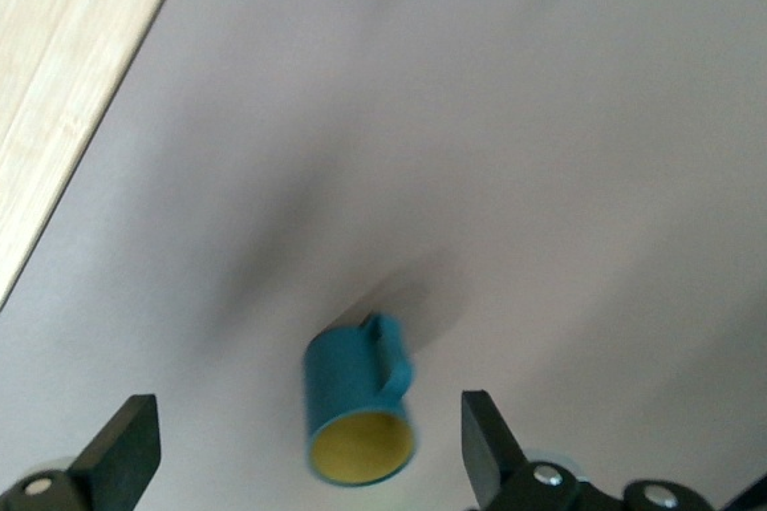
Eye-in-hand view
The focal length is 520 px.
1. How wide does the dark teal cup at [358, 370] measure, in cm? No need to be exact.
7 centimetres
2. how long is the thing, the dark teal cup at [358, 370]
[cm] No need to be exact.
12 centimetres
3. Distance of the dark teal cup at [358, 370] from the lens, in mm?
384 millimetres
